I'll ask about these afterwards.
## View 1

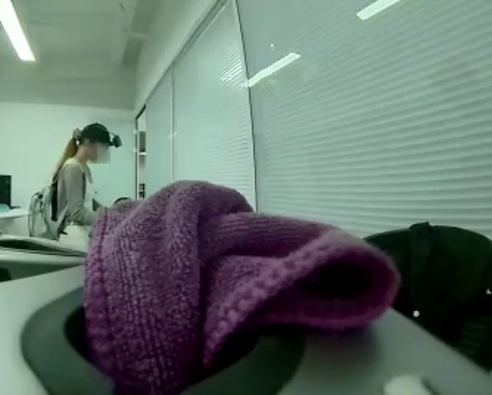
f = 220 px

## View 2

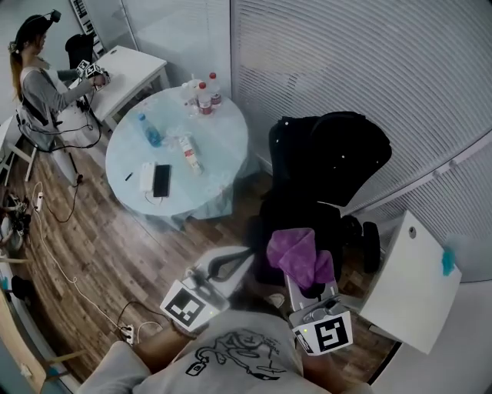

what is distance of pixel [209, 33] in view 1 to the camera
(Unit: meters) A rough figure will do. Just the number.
1.2
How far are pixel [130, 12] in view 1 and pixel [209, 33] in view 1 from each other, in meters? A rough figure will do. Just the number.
1.7
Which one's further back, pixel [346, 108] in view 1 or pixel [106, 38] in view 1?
pixel [106, 38] in view 1
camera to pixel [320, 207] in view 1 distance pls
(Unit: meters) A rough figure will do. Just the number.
0.8
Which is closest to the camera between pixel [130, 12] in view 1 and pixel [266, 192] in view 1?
pixel [266, 192] in view 1
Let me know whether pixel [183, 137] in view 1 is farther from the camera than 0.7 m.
yep
